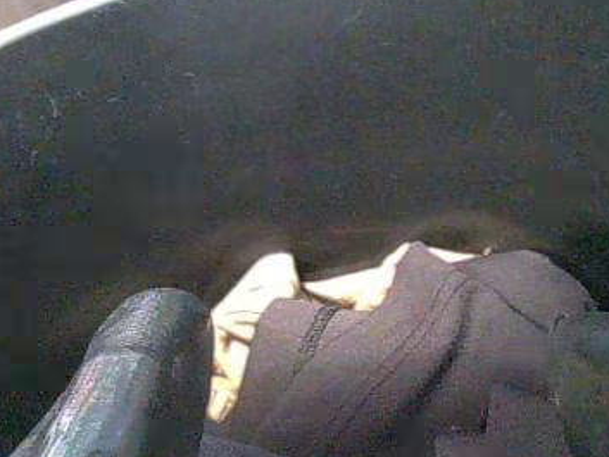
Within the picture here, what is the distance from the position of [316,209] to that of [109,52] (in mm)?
103

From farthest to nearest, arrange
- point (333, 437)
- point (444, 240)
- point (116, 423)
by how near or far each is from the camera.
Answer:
point (444, 240), point (333, 437), point (116, 423)

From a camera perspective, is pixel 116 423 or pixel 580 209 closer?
pixel 116 423

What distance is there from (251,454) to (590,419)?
0.453 ft

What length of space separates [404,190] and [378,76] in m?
0.054

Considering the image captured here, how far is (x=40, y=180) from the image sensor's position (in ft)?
0.832

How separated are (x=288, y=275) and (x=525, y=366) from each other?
0.101m

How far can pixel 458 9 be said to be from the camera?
0.718 feet

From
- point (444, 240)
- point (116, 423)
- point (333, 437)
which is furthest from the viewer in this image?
point (444, 240)

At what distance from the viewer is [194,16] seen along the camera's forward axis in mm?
241

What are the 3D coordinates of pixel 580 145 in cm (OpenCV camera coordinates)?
(9.2, -2.7, 23.2)

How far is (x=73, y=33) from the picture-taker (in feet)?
0.774

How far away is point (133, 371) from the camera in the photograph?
7.3cm

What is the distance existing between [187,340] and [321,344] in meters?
0.161

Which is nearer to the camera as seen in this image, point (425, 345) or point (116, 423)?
point (116, 423)

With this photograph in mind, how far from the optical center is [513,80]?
0.748 feet

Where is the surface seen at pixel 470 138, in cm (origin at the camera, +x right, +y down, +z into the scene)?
(6.0, -3.2, 25.5)

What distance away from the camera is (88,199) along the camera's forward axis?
0.877 feet

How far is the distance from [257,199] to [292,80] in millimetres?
57

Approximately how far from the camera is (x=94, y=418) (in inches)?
2.62

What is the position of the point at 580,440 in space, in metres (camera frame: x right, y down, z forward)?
(0.037, 0.028, 0.091)

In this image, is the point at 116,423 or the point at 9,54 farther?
the point at 9,54

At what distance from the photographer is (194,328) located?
0.089m
